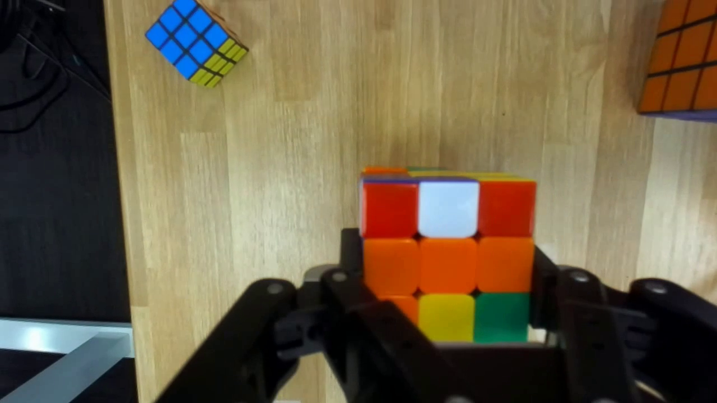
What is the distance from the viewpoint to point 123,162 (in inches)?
8.65

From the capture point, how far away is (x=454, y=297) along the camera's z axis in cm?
13.9

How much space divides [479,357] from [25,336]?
1293 mm

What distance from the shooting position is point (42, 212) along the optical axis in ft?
3.273

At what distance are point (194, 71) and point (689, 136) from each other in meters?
0.238

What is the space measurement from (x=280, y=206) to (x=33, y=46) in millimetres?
1013

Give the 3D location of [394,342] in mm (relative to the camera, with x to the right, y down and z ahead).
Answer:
(8, 30, 88)

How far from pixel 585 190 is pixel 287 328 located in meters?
0.171

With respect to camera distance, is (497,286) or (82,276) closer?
(497,286)

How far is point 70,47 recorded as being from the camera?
0.918 meters

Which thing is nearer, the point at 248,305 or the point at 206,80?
the point at 248,305

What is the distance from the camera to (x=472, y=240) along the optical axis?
138 millimetres

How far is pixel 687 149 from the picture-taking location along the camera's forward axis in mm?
204

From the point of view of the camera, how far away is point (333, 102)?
208 millimetres

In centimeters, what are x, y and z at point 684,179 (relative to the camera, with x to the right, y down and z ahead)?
(16.3, -1.2, 20.6)

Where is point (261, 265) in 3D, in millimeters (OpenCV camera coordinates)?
(-53, 34, 225)

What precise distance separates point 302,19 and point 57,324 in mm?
1139

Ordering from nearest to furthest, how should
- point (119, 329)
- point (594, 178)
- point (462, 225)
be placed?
point (462, 225), point (594, 178), point (119, 329)

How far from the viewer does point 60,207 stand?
3.259ft

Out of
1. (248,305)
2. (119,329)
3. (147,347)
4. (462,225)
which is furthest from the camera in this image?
(119,329)

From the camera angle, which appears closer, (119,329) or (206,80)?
(206,80)

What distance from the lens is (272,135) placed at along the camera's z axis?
213mm

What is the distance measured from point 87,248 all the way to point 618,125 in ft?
3.738
